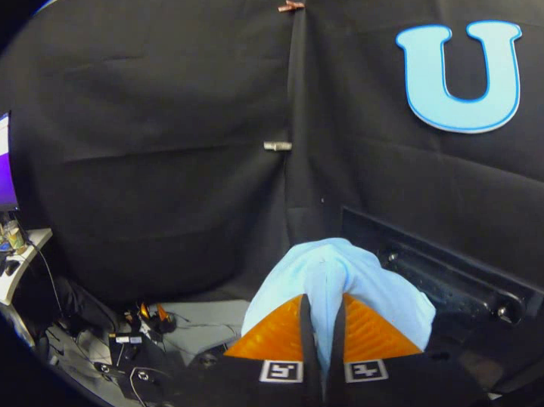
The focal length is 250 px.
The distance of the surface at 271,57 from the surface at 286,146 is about 40.2 centimetres.
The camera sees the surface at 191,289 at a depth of 99.2 centimetres.
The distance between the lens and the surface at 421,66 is 41.3 centimetres.
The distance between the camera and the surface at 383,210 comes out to 64.1 centimetres.
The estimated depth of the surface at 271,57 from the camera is 77.5 centimetres.
